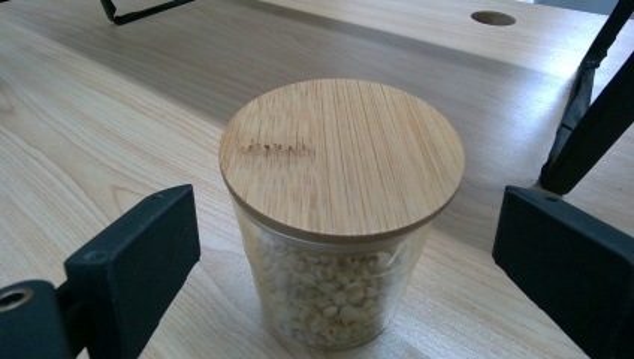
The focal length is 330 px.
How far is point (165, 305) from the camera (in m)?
0.076
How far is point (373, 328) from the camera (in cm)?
12.1
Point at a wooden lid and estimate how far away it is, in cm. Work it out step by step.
Location: (341, 153)
Edge pixels: (220, 161), (462, 161)
Apparent size = 462 - 220 = 242 px
Physical size ≈ 6.4 cm
Depth = focal length · physical size / apparent size = 330 · 6.4 / 242 = 8.7 cm
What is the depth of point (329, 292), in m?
0.093
